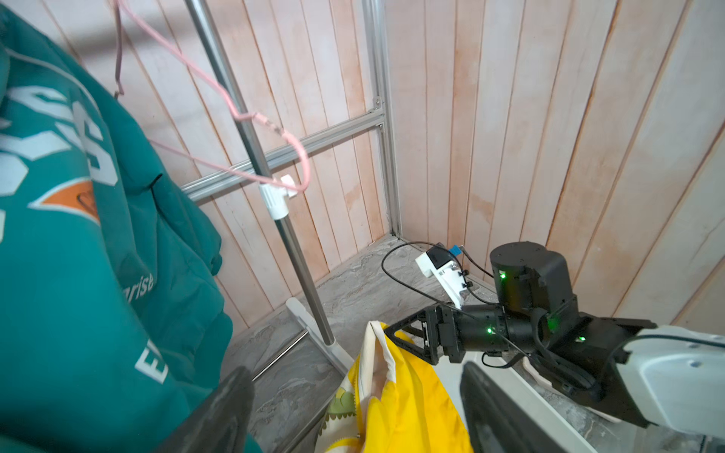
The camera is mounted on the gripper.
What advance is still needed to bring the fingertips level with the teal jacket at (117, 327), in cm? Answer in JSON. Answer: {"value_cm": 5.5}
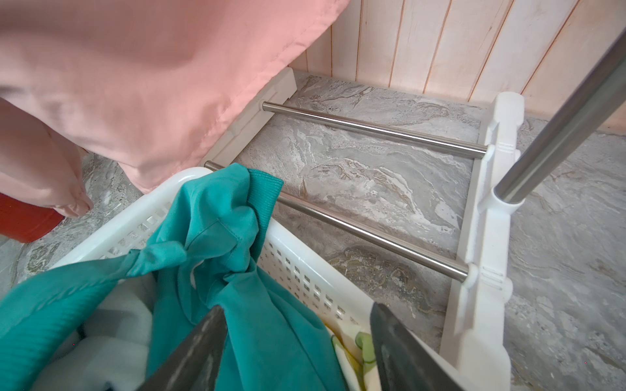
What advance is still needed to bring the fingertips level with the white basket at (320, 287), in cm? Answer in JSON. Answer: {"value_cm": 4.7}
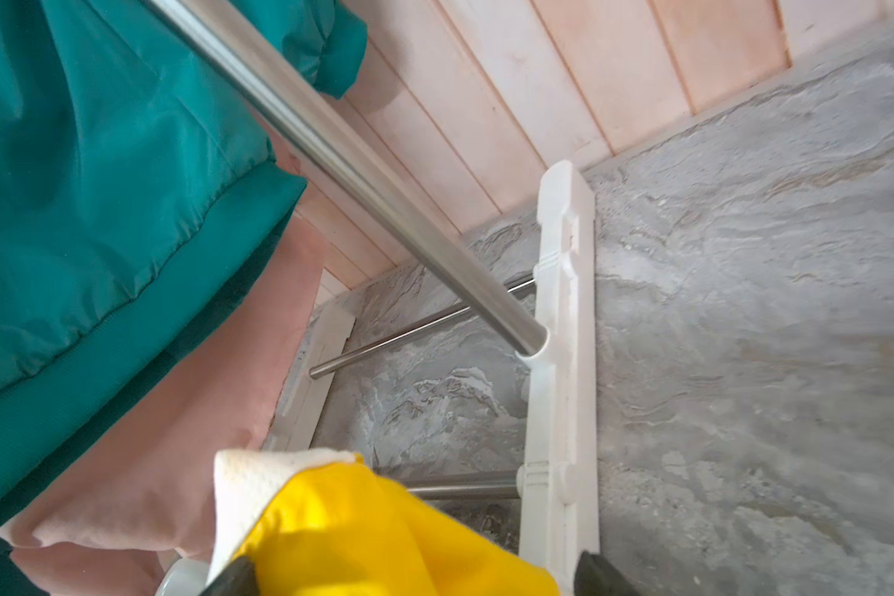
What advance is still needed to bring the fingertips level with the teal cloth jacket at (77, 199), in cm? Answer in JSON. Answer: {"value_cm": 22.5}
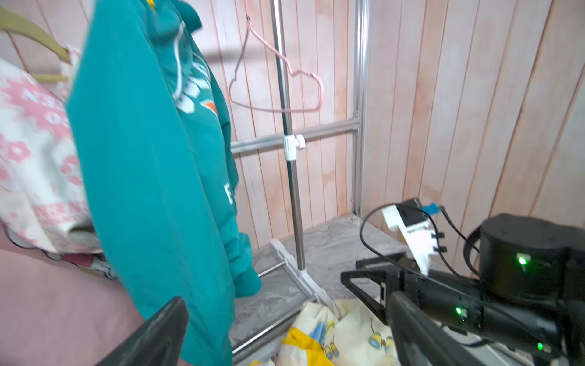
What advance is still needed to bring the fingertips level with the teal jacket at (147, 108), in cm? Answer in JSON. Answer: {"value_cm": 10.7}
